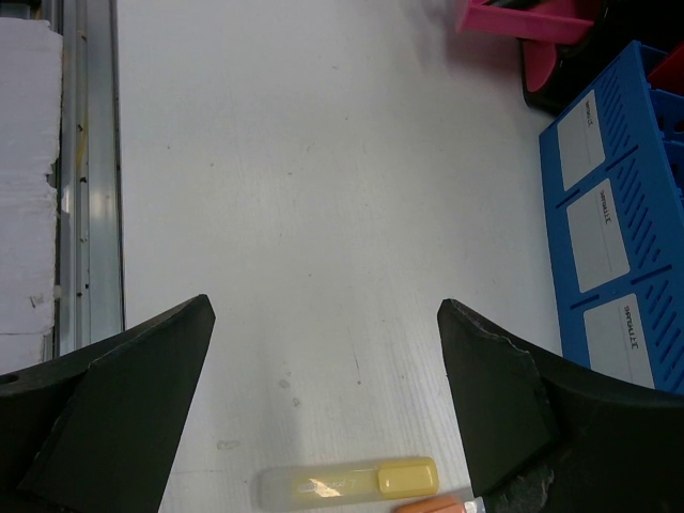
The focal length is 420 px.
How far laterally do the gripper fingers have to travel to be aligned with the yellow highlighter? Answer: Around 1.4 centimetres to the right.
